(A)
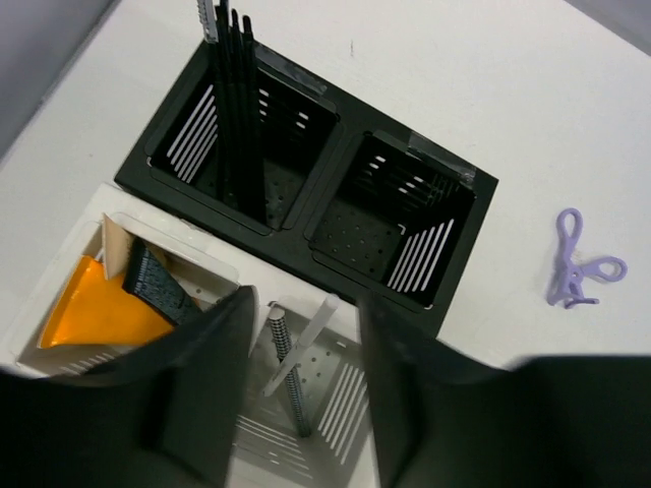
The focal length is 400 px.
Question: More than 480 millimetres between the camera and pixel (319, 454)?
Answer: No

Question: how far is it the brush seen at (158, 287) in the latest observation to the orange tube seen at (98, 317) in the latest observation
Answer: About 35 millimetres

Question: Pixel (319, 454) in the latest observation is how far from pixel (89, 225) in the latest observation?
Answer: About 187 millimetres

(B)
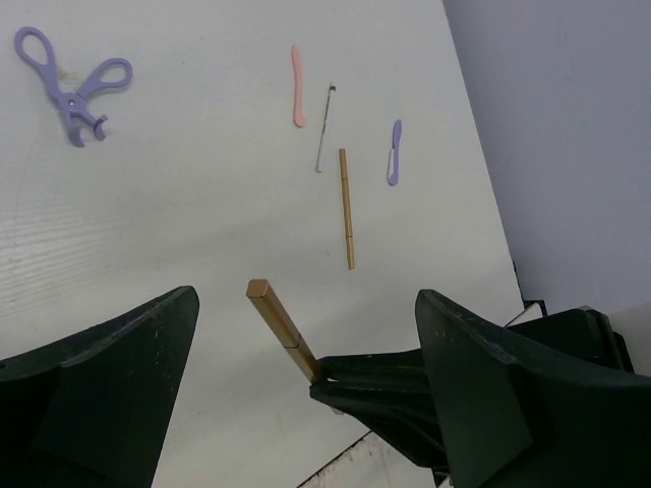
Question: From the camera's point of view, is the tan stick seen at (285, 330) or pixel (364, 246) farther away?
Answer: Pixel (364, 246)

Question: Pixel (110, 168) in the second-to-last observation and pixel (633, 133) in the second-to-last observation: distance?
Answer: About 518 millimetres

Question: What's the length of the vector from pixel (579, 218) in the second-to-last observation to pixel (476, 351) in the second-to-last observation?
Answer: About 173 millimetres

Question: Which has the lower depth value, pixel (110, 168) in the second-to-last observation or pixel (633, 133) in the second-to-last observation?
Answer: Pixel (110, 168) in the second-to-last observation

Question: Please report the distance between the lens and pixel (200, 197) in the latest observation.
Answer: About 387 millimetres

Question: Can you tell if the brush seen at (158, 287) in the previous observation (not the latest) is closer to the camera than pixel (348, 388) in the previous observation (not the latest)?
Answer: Yes

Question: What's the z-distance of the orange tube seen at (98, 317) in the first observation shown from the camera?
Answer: About 197 millimetres

